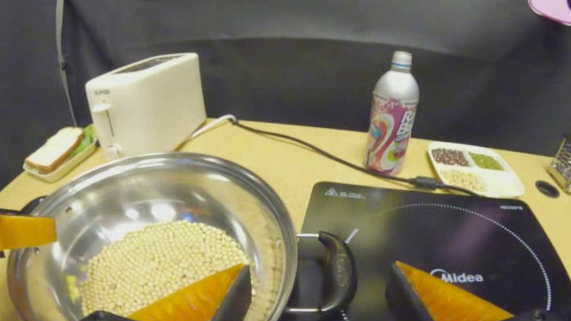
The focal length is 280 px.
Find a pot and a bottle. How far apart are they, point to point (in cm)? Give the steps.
Pot: pixel (150, 200), depth ≈ 26.9 cm
Bottle: pixel (392, 115), depth ≈ 36.1 cm
Offset across the image ≈ 31.3 cm
Depth offset = 36.1 − 26.9 = 9.2 cm
Total distance = √(offset across the image² + depth offset²) = √(31.3² + 9.2²) = 32.6 cm
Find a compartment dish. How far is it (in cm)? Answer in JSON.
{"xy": [473, 168], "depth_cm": 41.4}
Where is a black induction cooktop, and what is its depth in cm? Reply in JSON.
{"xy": [460, 234], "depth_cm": 23.8}
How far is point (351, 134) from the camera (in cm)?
53.3
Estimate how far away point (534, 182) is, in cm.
39.1
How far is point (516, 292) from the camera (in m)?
0.166
